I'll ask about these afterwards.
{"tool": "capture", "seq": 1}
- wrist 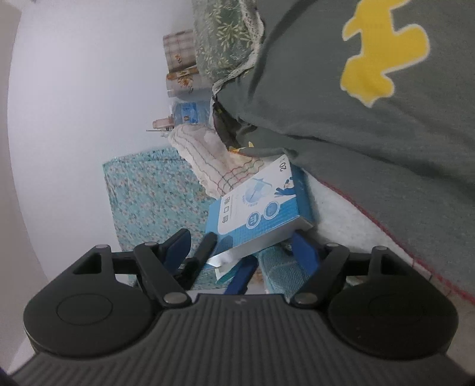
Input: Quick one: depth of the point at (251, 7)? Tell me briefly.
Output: 6.7 inches from the camera.
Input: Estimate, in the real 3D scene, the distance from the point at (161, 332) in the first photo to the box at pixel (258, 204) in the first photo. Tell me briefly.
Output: I get 4.5 inches.
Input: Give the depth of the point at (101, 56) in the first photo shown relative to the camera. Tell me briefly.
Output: It's about 53.5 inches away.
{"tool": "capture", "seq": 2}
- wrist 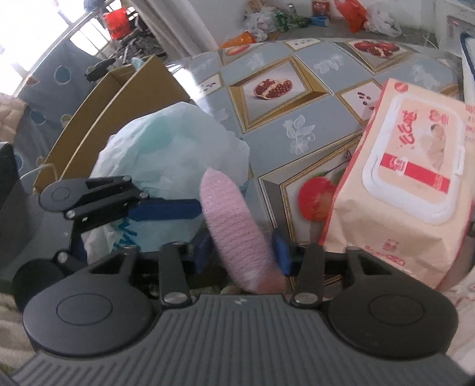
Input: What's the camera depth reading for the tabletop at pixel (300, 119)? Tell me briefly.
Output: It's about 10.1 inches away.
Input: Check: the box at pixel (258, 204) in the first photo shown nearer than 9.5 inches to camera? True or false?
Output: true
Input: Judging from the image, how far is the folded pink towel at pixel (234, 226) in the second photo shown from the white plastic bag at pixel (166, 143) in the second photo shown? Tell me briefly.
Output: About 4.1 inches apart.
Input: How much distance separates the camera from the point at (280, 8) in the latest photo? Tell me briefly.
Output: 51.0 inches from the camera.
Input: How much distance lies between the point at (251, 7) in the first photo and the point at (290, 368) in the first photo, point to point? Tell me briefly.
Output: Straight line: 9.9 inches.
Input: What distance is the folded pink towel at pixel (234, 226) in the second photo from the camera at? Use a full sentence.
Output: The folded pink towel at pixel (234, 226) in the second photo sits about 4.7 inches away.
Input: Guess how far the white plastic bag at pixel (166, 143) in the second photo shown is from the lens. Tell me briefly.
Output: About 7.2 inches.
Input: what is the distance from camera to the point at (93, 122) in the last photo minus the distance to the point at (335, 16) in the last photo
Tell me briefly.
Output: Depth difference is -25.9 inches.
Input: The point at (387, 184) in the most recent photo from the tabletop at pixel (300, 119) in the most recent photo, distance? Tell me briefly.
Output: About 6.2 inches, straight-line.
